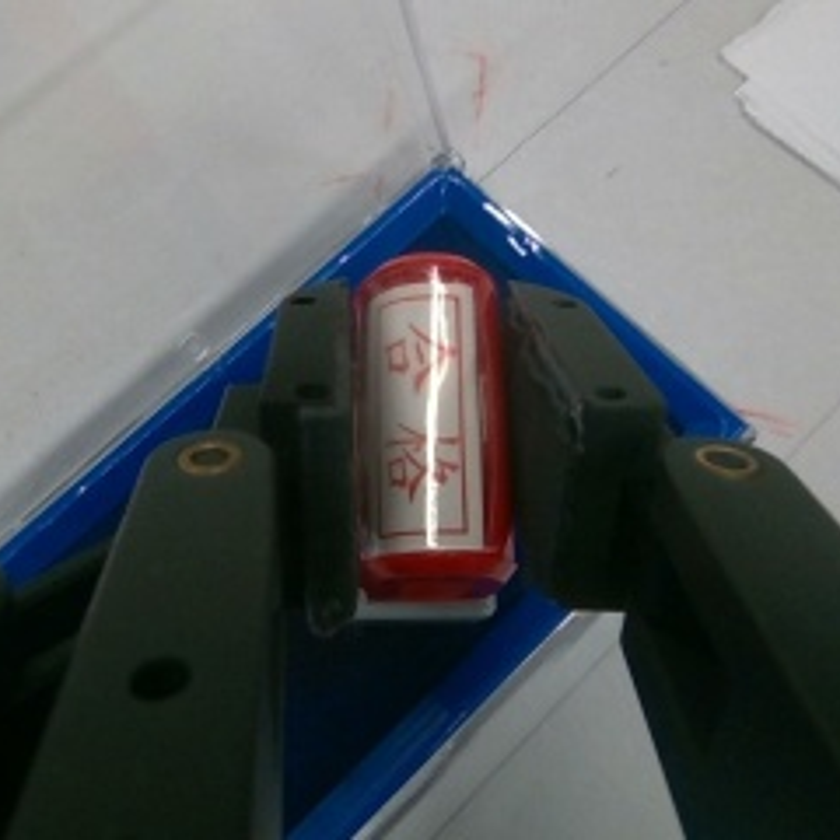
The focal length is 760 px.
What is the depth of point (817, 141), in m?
0.179
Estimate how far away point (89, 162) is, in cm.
18.5
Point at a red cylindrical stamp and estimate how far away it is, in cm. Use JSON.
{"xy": [432, 428], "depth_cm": 10.2}
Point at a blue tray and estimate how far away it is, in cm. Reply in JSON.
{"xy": [687, 400], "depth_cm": 14.7}
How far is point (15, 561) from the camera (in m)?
0.142
